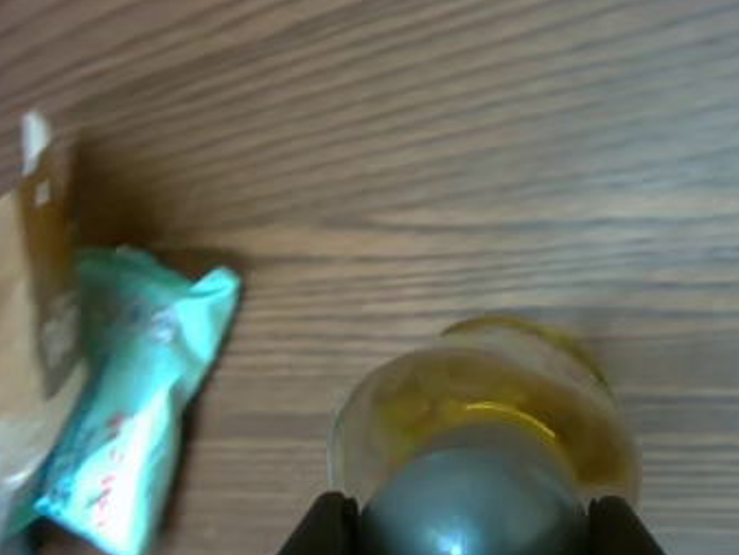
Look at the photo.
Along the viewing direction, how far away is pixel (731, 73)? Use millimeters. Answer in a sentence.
The z-distance from the camera to pixel (731, 73) is 225 mm.
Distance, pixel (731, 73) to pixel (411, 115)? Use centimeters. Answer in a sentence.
The straight-line distance between pixel (731, 73) and pixel (411, 115) is 11.5 cm.
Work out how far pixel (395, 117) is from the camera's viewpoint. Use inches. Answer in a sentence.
The estimated depth of pixel (395, 117) from the camera is 10.7 in.
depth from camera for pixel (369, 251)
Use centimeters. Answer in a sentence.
Pixel (369, 251) has a depth from the camera of 27.3 cm.
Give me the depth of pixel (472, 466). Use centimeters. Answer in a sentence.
The distance between the lens and pixel (472, 466) is 8.7 cm.
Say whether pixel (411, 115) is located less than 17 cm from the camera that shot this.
No.
